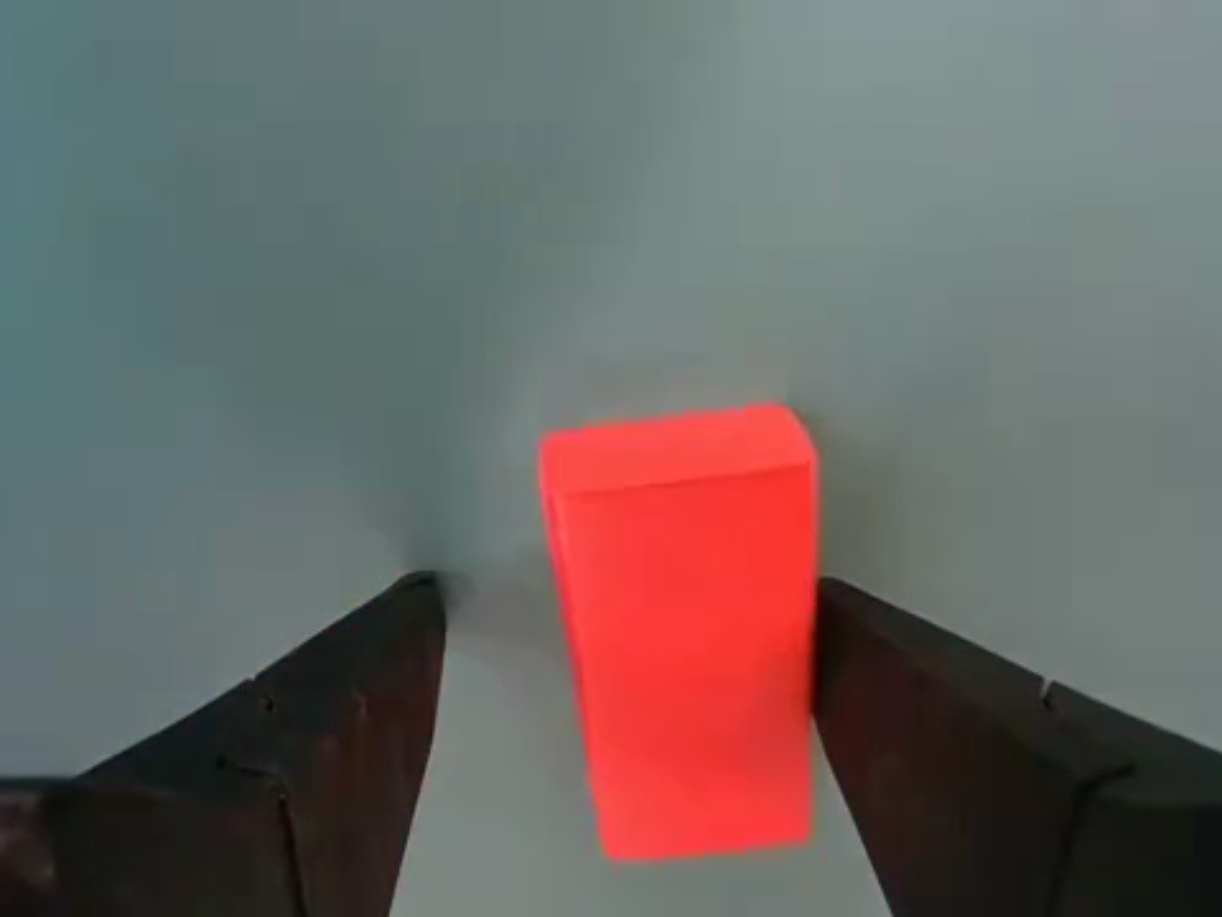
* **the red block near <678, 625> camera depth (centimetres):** 9
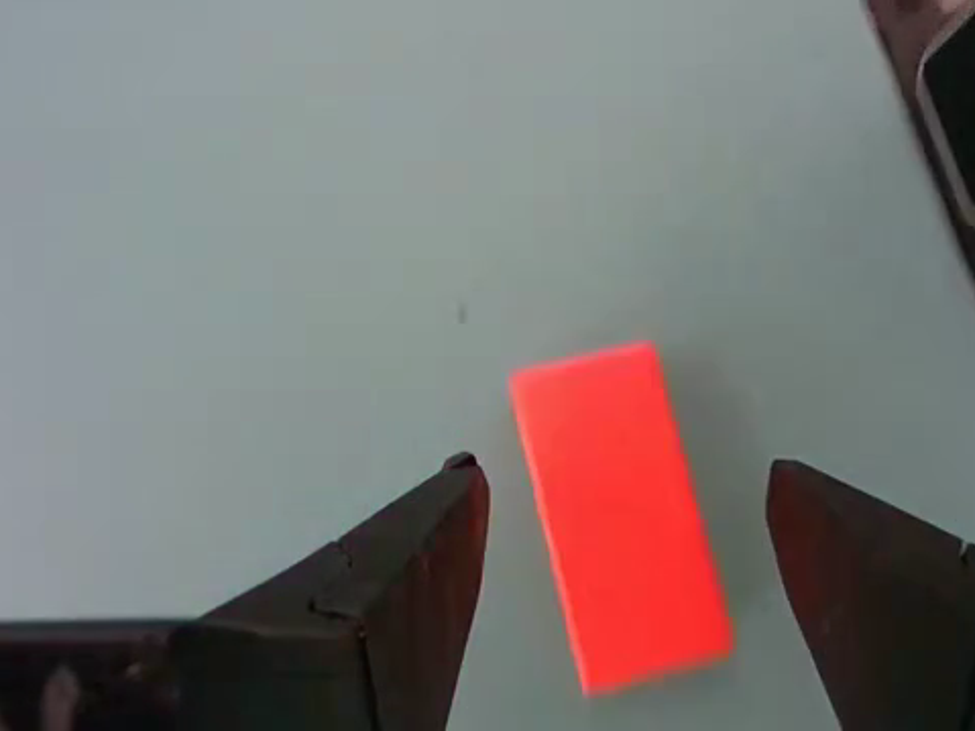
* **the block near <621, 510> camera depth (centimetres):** 12
